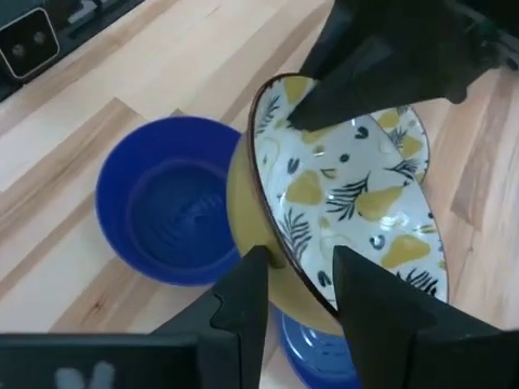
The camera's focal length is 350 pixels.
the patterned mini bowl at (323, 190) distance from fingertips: 8.1 cm
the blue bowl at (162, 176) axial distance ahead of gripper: 16.1 cm
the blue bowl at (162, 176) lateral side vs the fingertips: left
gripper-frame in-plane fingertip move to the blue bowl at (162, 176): 9.0 cm left and 2.5 cm down
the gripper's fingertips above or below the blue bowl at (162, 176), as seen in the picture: below
